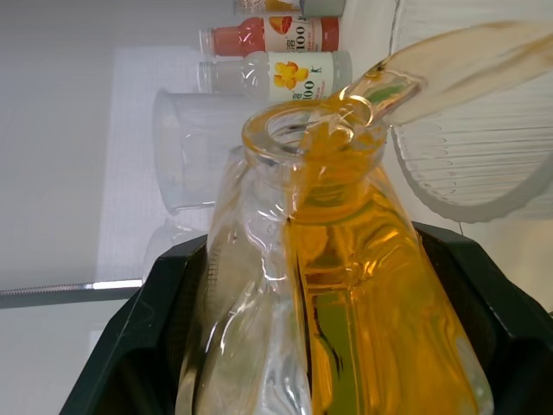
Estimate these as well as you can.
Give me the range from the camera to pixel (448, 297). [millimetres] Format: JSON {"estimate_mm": 69}
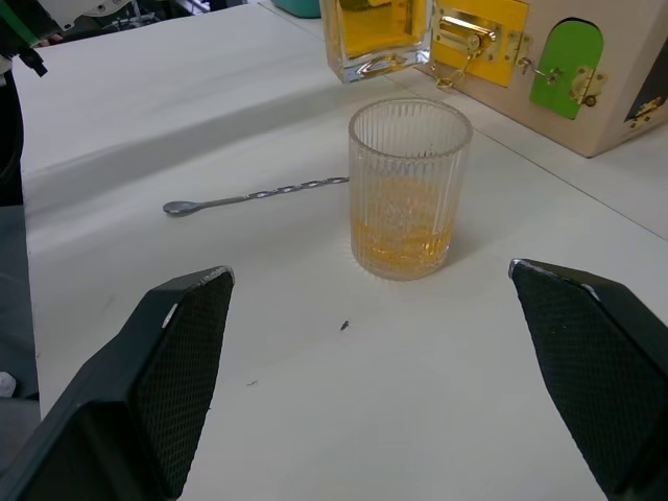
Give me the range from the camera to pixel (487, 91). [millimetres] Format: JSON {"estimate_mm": 416}
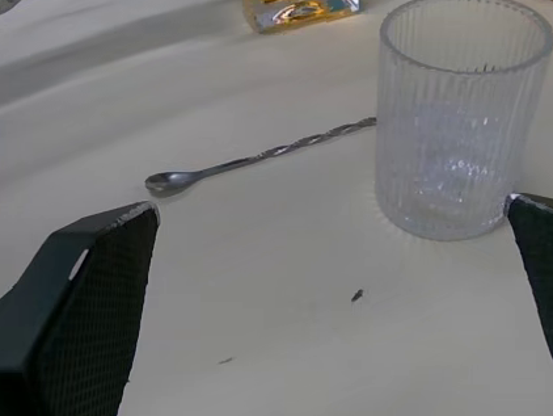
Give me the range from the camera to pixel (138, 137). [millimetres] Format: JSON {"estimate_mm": 320}
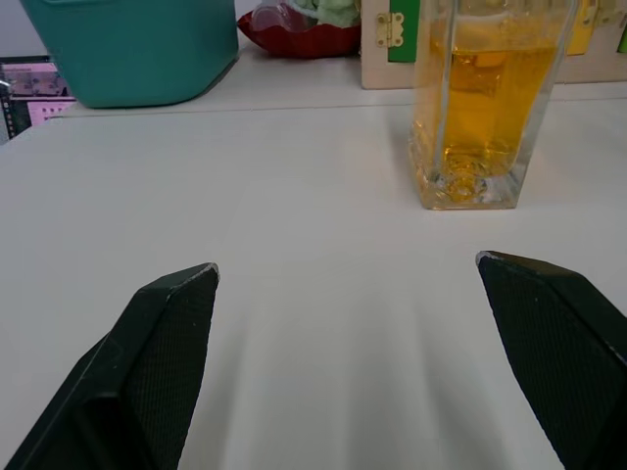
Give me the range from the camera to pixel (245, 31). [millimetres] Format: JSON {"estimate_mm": 520}
